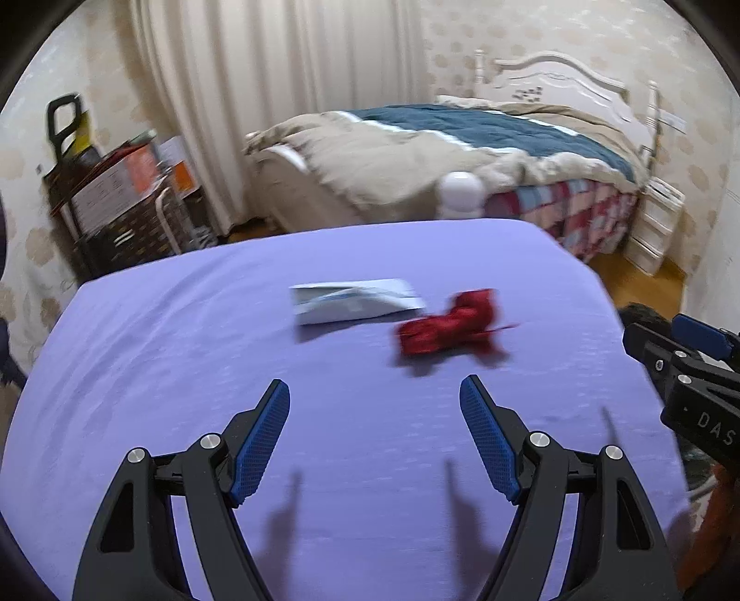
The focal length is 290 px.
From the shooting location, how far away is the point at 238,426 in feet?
0.256

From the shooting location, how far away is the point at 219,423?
15.6 cm

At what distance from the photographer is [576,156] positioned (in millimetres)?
521

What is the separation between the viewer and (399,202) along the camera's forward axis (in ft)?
1.263

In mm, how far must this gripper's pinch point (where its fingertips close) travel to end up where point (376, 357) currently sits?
56

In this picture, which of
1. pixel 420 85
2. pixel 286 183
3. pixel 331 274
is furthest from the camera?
pixel 420 85

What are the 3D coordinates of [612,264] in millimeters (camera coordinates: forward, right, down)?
(1210, 1401, -270)

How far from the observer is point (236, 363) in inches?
7.54

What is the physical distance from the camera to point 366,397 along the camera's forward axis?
16.6 centimetres

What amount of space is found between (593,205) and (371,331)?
93.7 centimetres

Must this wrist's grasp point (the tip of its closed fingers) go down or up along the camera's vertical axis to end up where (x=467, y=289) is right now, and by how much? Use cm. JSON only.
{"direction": "up", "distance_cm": 5.2}

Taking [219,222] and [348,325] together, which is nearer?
[348,325]

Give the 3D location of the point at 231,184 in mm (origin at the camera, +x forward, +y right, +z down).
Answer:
(1539, -920, -814)

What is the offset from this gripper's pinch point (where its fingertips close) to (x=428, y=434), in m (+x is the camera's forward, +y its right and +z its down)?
(0.013, 0.030, 0.033)

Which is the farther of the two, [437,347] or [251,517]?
[437,347]

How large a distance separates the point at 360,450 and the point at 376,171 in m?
0.418

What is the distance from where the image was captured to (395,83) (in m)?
1.675

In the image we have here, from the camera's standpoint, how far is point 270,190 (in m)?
1.347

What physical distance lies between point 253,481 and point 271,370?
0.405 ft

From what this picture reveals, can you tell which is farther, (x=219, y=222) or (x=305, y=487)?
(x=219, y=222)

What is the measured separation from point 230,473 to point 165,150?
5.496ft

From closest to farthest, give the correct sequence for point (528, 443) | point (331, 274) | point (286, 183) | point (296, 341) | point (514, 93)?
point (528, 443), point (296, 341), point (331, 274), point (286, 183), point (514, 93)

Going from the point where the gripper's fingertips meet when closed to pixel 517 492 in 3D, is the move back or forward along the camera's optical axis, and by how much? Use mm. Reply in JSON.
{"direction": "back", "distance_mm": 75}

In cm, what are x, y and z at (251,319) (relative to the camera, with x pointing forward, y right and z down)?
(22.5, -10.3, 0.7)

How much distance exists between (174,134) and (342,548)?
6.346 ft

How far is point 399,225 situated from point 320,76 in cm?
182.3

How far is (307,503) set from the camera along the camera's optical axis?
0.394 ft
